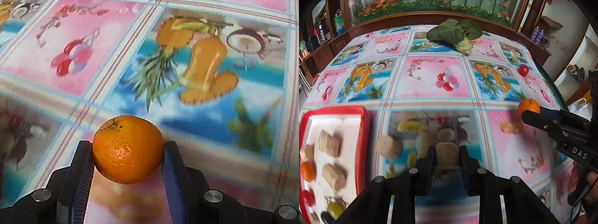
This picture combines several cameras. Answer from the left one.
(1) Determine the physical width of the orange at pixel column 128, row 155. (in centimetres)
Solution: 3.3cm
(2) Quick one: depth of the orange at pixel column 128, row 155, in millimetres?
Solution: 106mm
